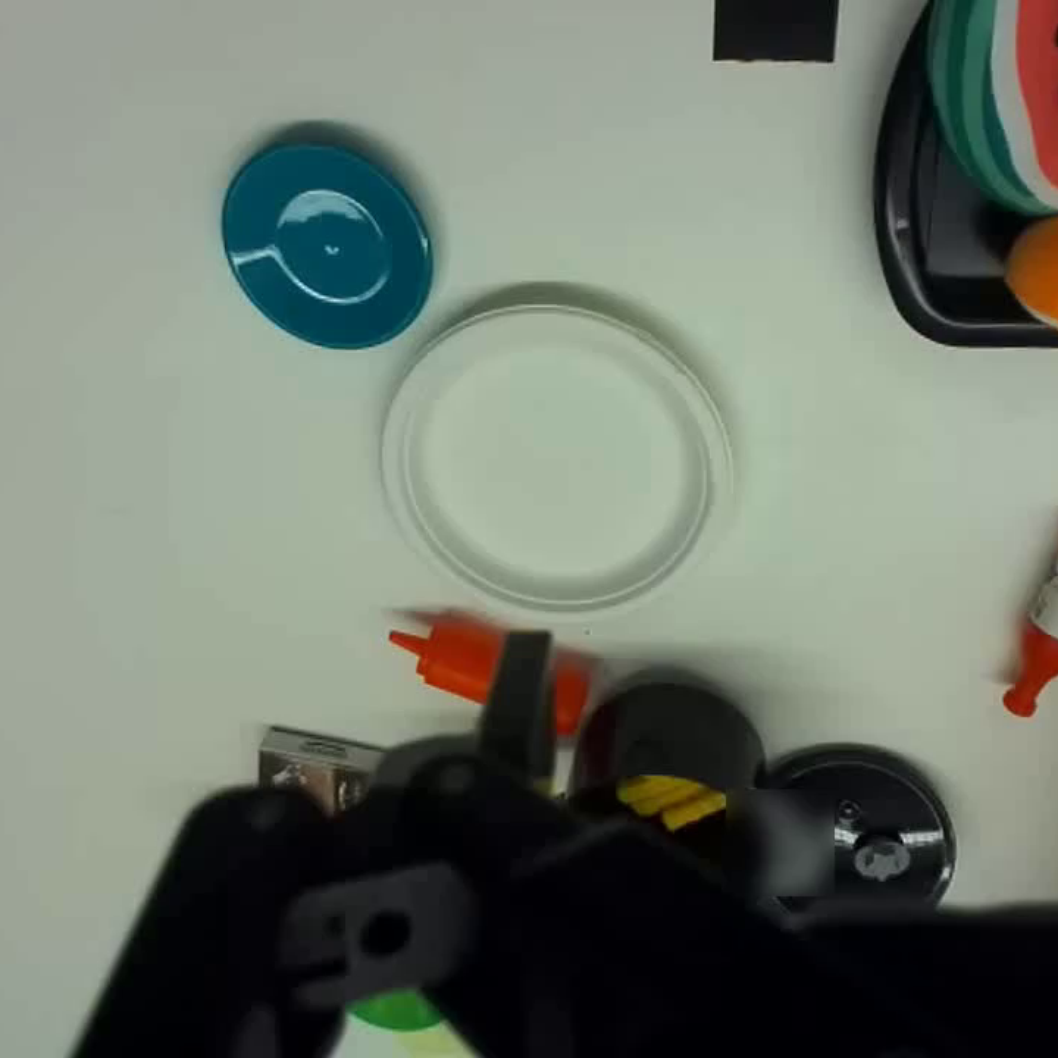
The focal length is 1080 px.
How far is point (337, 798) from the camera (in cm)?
65.5
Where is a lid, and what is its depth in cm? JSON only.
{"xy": [883, 814], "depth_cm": 63.0}
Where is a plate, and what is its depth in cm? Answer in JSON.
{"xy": [559, 456], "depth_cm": 55.1}
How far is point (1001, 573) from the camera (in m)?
0.561
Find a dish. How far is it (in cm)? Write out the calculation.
Location: (328, 243)
Edge pixels: (224, 244), (431, 244)
Apparent size = 431 - 224 = 207 px
Actual size ~ 9.9 cm
Distance from the camera = focal length * actual size / apparent size = 1080 * 9.9 / 207 = 51.7 cm
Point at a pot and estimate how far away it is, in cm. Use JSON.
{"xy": [669, 732], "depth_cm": 57.0}
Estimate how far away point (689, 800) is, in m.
0.531
